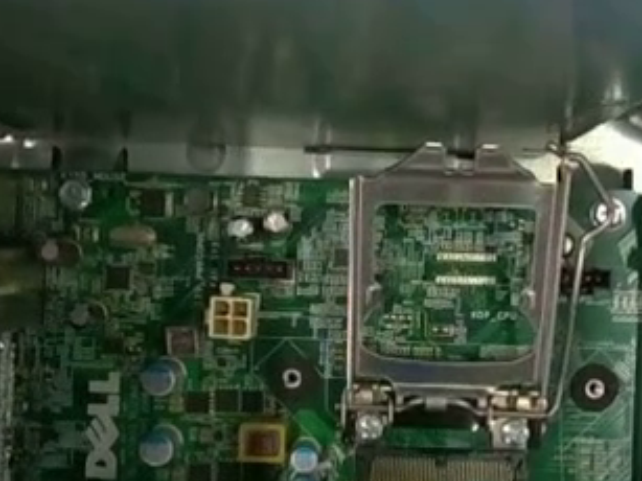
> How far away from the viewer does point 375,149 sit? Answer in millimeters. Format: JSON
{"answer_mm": 211}
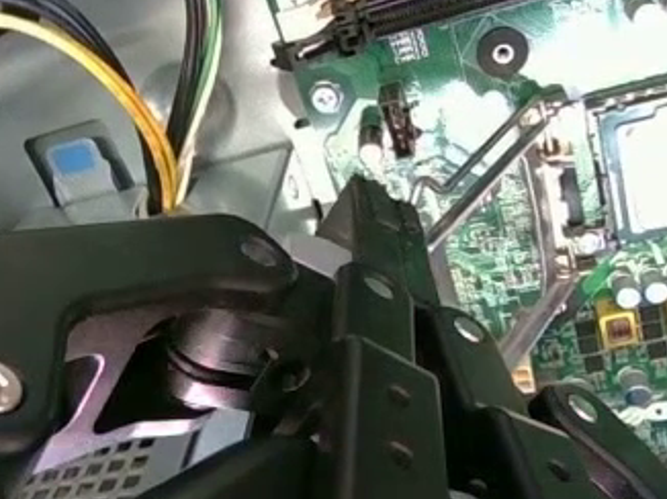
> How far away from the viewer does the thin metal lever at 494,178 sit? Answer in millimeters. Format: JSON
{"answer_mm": 207}
